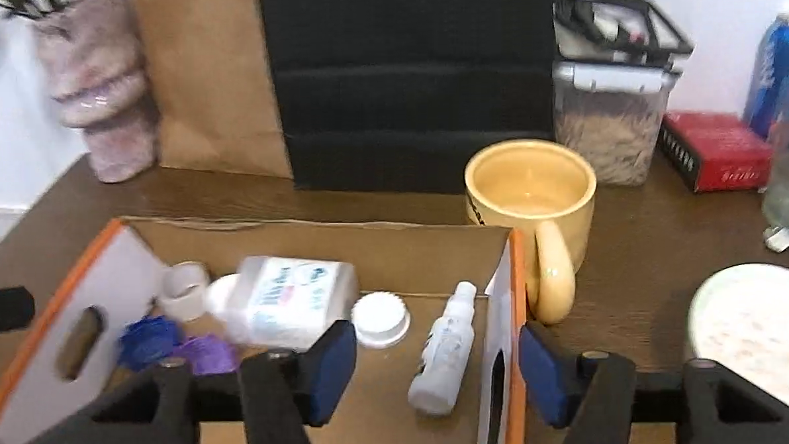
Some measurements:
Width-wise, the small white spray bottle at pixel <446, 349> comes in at 29 mm.
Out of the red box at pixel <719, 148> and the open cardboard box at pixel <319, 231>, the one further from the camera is the red box.
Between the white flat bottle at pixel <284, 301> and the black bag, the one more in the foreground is the white flat bottle.
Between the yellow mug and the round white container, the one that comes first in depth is the round white container.
